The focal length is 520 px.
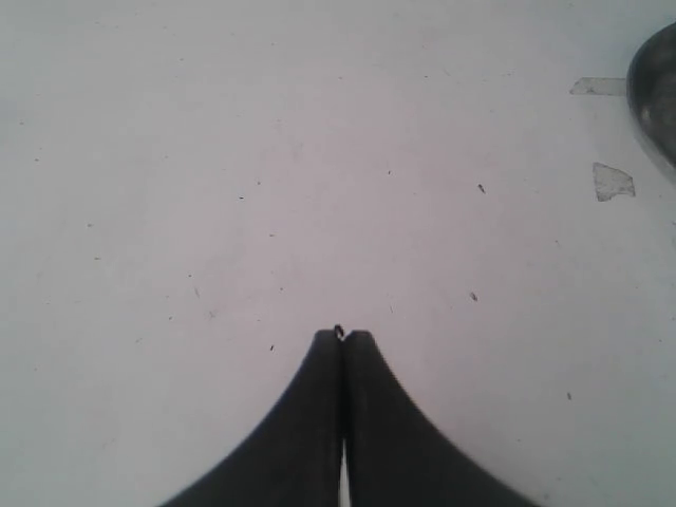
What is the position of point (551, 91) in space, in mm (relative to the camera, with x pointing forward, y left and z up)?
(355, -146, 94)

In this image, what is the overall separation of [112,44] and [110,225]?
212mm

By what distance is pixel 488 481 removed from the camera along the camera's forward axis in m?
0.06

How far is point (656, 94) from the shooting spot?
33.4 centimetres

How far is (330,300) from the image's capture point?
10.26 inches

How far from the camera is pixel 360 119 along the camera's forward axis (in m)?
0.35

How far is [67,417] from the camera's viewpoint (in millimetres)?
236

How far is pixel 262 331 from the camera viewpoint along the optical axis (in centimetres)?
25.3

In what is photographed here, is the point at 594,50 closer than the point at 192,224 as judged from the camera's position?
No

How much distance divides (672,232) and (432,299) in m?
0.13

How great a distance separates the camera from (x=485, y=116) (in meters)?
0.34

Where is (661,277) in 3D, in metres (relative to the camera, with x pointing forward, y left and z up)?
(0.254, -0.158, -0.023)

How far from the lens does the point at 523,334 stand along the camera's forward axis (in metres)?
0.24

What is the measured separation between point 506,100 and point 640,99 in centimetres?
7.9

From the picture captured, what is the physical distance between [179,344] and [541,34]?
1.134 ft

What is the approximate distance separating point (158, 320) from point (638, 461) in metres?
0.22

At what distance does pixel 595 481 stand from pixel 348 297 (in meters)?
0.13

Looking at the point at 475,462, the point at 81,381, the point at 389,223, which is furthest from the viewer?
the point at 389,223

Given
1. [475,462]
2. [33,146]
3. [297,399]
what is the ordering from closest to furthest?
[297,399]
[475,462]
[33,146]

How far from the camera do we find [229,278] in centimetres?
27.4

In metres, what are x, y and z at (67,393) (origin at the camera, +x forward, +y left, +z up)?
(0.243, 0.124, -0.075)

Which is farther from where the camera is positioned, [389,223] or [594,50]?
[594,50]

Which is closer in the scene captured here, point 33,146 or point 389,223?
point 389,223
